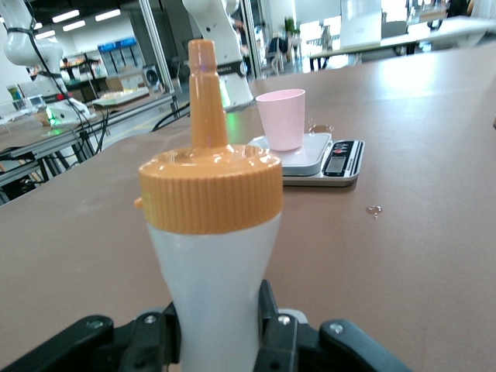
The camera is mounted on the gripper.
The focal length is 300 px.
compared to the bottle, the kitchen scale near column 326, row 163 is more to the right in this shot.
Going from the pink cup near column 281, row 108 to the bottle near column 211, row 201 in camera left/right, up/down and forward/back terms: 0.058 metres left, 0.118 metres down and 0.336 metres back.
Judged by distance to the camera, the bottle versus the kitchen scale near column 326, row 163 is closer.
